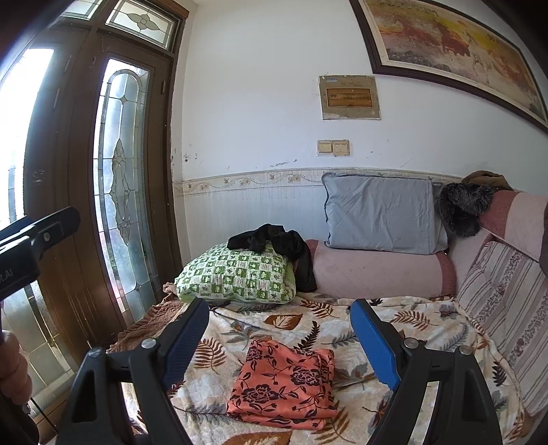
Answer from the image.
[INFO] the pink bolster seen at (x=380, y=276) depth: 829 mm
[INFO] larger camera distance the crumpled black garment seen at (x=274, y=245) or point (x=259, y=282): The crumpled black garment seen at (x=274, y=245)
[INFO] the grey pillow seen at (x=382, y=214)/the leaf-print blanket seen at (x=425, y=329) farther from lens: The grey pillow
